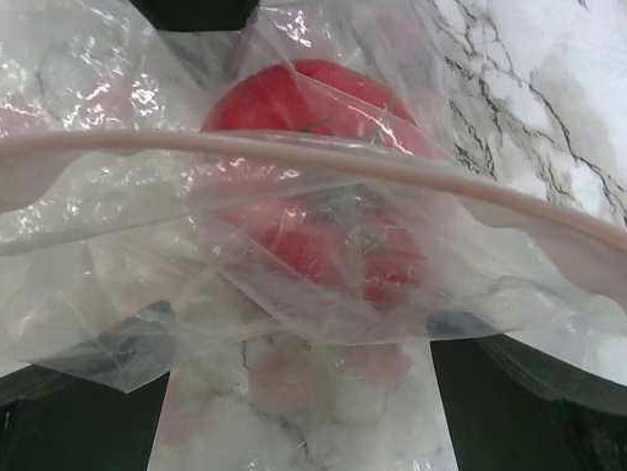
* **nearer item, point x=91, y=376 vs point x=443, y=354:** Point x=91, y=376
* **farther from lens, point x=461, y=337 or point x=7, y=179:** Point x=7, y=179
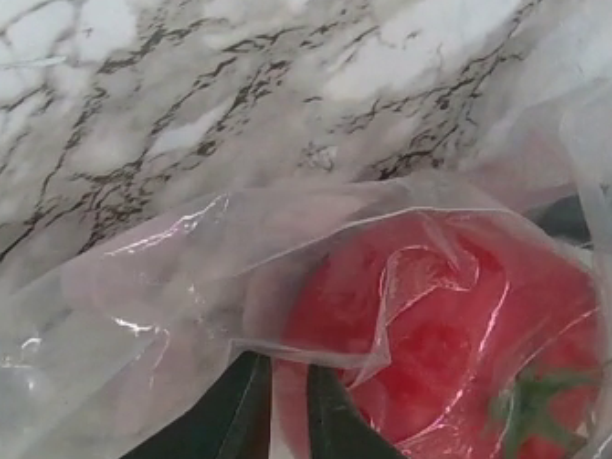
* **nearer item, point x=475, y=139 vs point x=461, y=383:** Point x=461, y=383
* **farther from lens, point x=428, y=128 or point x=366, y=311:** Point x=428, y=128
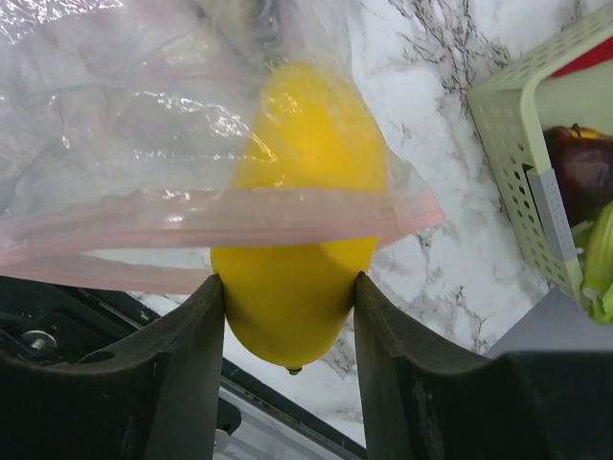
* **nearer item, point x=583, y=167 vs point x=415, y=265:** Point x=583, y=167
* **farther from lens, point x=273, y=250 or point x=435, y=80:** Point x=435, y=80
